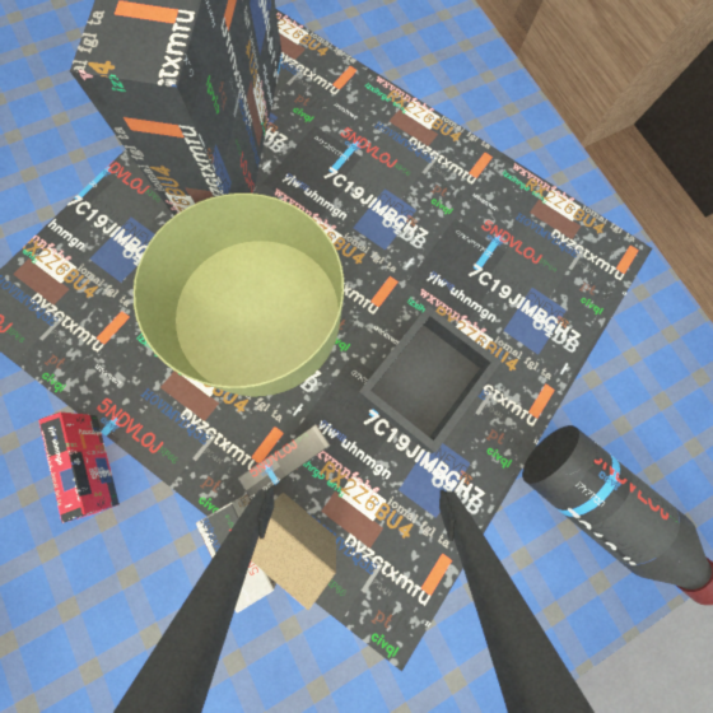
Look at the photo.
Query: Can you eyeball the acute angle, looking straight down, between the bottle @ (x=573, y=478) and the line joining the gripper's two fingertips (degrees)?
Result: 40°
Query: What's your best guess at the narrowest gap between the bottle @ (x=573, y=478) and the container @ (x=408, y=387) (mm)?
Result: 67 mm
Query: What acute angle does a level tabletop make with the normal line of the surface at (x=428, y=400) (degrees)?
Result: 90°
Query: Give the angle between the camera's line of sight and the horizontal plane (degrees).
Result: 77°
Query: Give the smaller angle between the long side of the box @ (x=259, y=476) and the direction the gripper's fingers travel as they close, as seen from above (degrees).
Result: 35°
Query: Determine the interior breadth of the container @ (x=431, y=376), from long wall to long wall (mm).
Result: 59 mm
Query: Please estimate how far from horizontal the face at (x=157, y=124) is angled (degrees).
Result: 90°
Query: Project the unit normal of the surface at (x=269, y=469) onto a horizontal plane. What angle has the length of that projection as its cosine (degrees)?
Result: 90°
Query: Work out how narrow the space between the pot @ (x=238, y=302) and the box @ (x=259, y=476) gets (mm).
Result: 35 mm
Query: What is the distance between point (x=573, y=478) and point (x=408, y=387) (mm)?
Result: 131 mm
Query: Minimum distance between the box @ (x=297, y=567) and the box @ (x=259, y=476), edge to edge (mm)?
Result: 8 mm
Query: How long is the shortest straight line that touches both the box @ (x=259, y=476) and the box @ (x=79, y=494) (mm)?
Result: 93 mm
